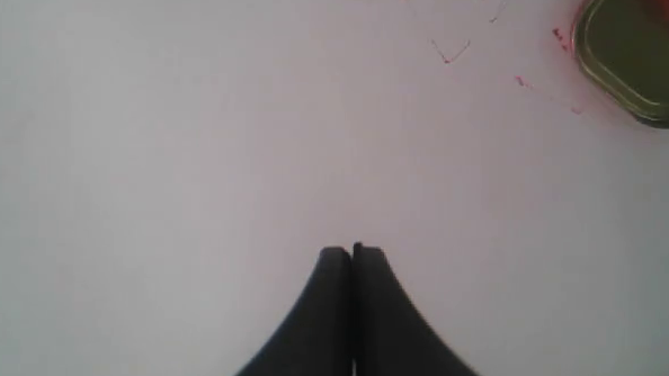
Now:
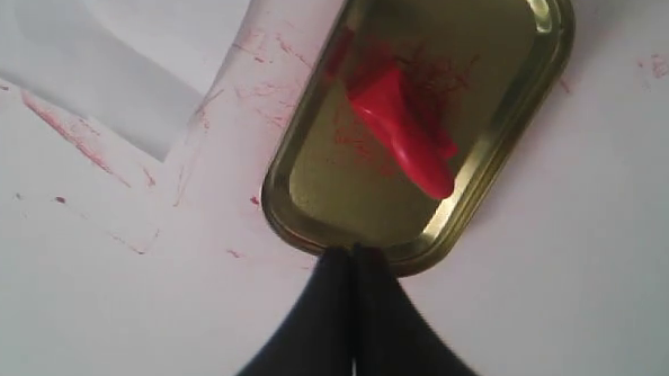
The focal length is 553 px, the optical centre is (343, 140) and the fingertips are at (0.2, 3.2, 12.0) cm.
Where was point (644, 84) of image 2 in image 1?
out of view
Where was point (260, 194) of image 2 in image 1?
[569, 27]
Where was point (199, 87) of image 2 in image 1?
out of view
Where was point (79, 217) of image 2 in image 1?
[411, 14]
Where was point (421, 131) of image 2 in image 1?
out of view
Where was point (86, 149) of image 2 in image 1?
out of view
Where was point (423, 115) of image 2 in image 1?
out of view
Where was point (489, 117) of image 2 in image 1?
out of view
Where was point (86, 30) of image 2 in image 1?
out of view
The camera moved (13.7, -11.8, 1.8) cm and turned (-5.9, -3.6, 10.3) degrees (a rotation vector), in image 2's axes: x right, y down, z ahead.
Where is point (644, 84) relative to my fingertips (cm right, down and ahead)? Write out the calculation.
Same point in image 1: out of view, so can't triangulate
Depth: about 22.4 cm
Right of the camera = (x - centre x) * depth / focal length = (644 - 343) * 22.4 / 553 = 12.2 cm
Down from the camera = (y - centre y) * depth / focal length = (84 - 140) * 22.4 / 553 = -2.3 cm
From the fingertips = (right, down, depth) - fingertips = (12.2, -2.3, 22.4) - (0.2, 3.2, 12.0) = (12.0, -5.5, 10.4) cm
Would closing now pinch that exact spot? no
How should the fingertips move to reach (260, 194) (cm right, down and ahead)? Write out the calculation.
Same point in image 1: (569, 27)
Lens distortion: small
Corrected for the turn = (569, 27) rotated by (5.9, 3.6, -10.3) degrees = (588, -82)
Shift in x = 588 - 260 = 328 px
Pixels from centre = 588 - 343 = 245 px
Depth = (focal length * move right - pixels from centre * move ahead) / shift = (553 * 13.7 - 245 * 1.8) / 328 = (7576.1 - 441) / 328 = 7135.1 / 328 = 21.8 cm
Right of the camera = (x - centre x) * depth / focal length = (260 - 343) * 21.8 / 553 = -3.3 cm
Down from the camera = (y - centre y) * depth / focal length = (194 - 140) * 21.8 / 553 = 2.1 cm
From the fingertips = (right, down, depth) - fingertips = (-3.3, 2.1, 21.8) - (0.2, 3.2, 12.0) = (-3.5, -1.1, 9.8) cm
Would closing now pinch that exact spot? no
